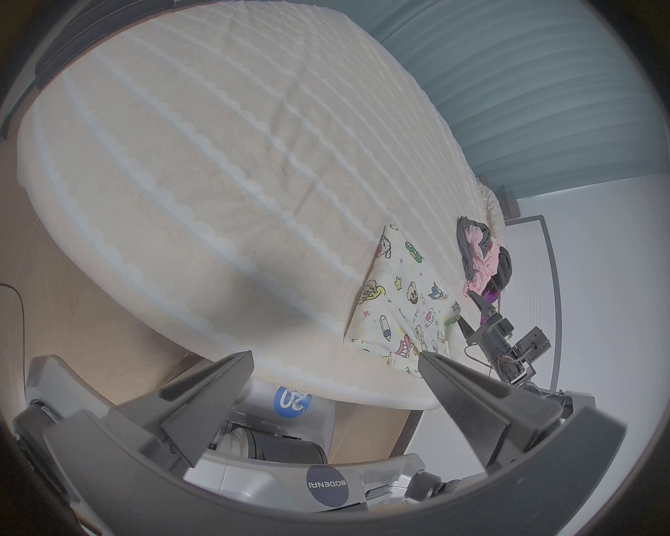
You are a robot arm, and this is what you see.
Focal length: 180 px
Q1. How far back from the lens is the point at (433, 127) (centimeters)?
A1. 63 centimeters

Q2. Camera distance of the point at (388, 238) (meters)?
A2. 0.28 meters

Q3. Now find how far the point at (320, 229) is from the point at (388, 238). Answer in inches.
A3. 5 inches

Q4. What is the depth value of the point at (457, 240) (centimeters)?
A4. 55 centimeters

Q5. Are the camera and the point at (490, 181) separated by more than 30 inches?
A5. yes

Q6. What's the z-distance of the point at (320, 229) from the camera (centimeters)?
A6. 24 centimeters

